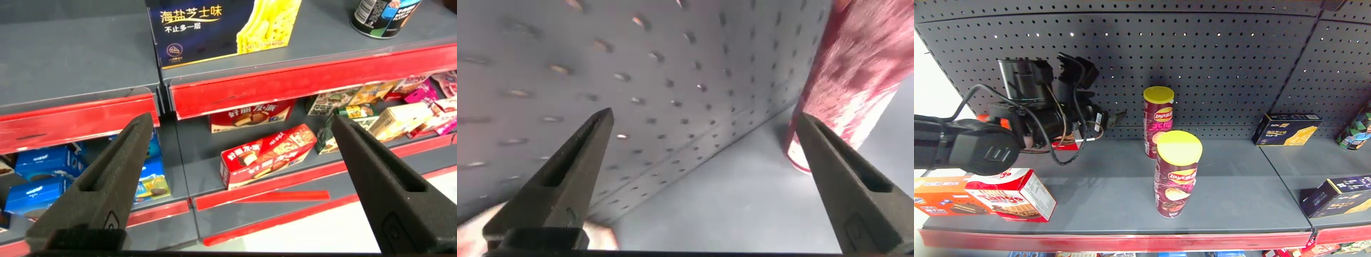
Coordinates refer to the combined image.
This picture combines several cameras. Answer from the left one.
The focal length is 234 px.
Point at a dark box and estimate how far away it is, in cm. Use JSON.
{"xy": [222, 29], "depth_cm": 25.9}
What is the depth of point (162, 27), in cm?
23.9
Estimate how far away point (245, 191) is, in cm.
62.3
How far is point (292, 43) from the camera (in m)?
0.310
